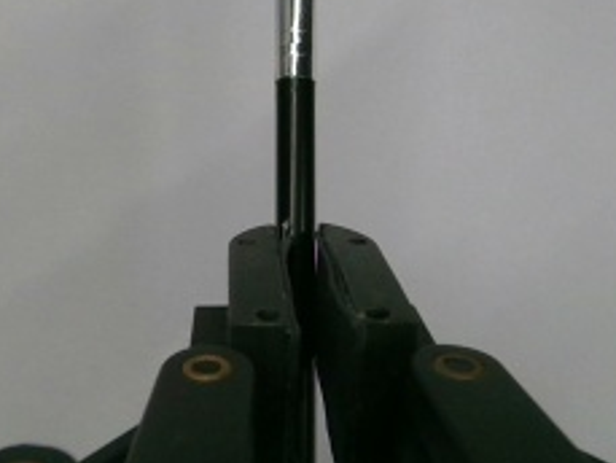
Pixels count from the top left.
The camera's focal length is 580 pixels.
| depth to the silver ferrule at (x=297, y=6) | 0.096 meters |
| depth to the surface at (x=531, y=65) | 0.190 meters |
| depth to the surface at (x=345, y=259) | 0.091 meters |
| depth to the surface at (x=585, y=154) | 0.181 meters |
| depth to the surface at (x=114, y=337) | 0.152 meters |
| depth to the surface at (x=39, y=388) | 0.146 meters |
